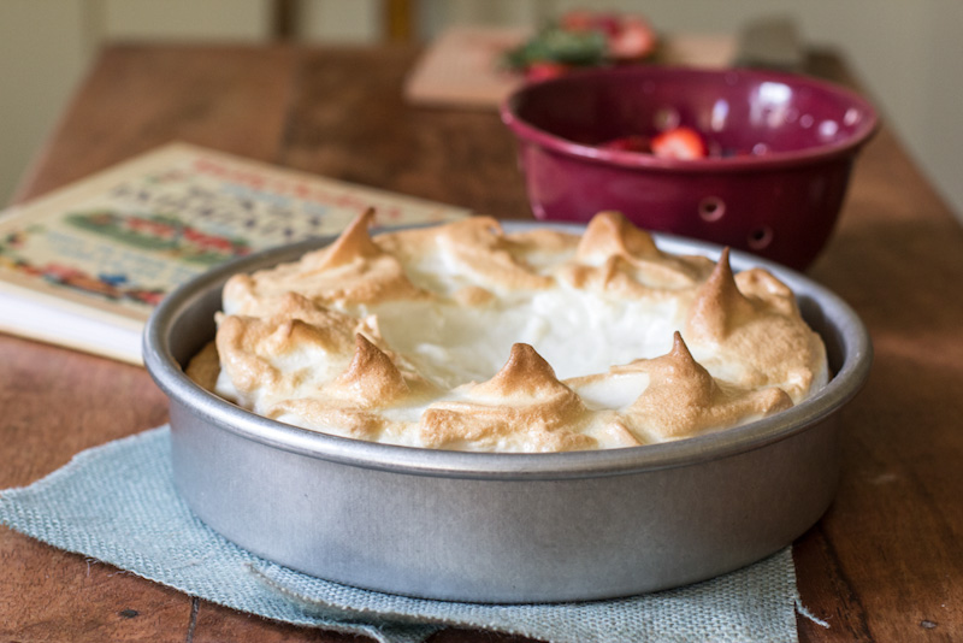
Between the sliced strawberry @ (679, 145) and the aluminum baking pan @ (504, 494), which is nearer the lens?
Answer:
The aluminum baking pan.
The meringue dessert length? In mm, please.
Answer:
About 227 mm.
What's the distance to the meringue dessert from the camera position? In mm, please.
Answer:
About 652 mm.
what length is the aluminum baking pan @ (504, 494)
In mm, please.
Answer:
About 217 mm.
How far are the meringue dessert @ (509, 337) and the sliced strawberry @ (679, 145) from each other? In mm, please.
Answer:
About 235 mm.
